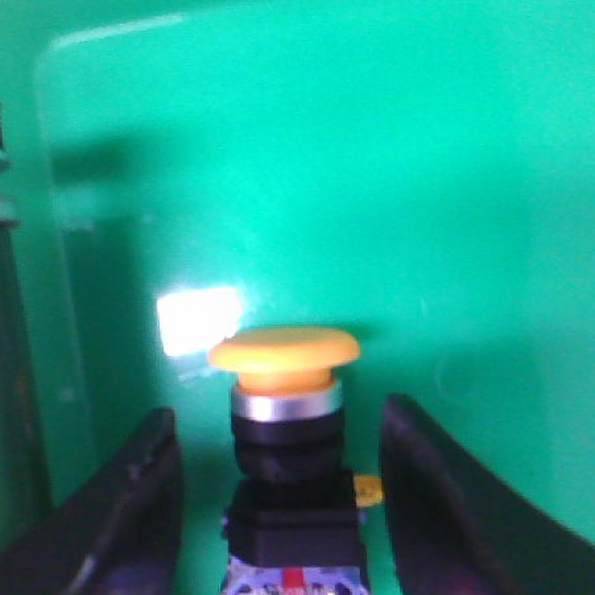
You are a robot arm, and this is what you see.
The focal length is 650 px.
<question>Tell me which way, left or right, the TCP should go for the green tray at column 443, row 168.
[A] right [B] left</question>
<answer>[A] right</answer>
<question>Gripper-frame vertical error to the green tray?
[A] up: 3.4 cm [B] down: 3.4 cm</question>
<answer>[A] up: 3.4 cm</answer>
